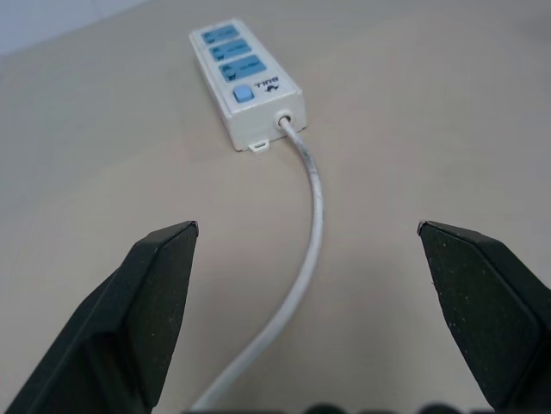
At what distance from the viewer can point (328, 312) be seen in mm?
141

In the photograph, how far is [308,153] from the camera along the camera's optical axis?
0.210 m

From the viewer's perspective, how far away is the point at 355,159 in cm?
20.5

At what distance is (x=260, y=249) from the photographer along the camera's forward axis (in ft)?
0.565

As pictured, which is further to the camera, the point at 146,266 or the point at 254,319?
the point at 254,319

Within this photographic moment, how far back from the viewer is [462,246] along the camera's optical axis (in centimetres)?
8.0

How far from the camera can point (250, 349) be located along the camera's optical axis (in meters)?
0.134

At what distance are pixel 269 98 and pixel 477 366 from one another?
18.3cm

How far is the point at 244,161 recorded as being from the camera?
222 millimetres

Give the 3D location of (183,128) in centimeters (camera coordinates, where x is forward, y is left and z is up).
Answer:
(25.5, 6.9, 6.0)

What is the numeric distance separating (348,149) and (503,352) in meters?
0.159

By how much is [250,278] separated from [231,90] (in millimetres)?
133

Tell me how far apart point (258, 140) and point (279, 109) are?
0.024m

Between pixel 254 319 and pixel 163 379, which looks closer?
pixel 163 379

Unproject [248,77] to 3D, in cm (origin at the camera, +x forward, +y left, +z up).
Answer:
(23.6, 1.9, 9.1)

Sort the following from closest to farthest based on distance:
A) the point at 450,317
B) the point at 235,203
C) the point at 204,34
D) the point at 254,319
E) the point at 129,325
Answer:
1. the point at 129,325
2. the point at 450,317
3. the point at 254,319
4. the point at 235,203
5. the point at 204,34

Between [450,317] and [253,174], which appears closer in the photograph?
[450,317]

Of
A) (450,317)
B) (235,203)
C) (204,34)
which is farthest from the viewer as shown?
(204,34)

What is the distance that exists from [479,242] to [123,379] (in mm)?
81

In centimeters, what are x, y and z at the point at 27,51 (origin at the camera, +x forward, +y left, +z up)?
(42.9, 31.9, 20.2)

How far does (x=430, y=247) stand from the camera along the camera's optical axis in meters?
0.097

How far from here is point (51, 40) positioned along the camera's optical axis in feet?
1.458
